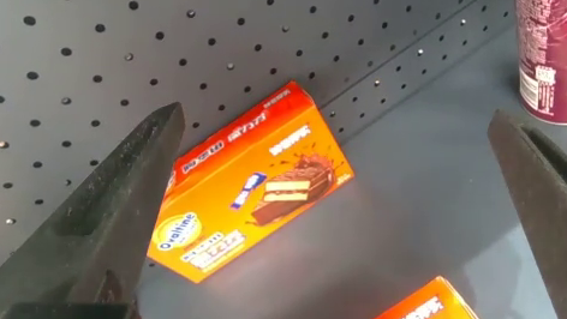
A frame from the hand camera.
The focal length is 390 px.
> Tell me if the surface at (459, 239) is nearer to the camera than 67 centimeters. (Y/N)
Y.
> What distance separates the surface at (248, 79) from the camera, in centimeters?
~30 centimeters.
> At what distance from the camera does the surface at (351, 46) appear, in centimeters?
~32 centimeters.
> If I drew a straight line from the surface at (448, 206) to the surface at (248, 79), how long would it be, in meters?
~0.19 meters.
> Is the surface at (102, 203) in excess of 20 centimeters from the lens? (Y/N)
N.
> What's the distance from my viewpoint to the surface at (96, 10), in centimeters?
~23 centimeters.
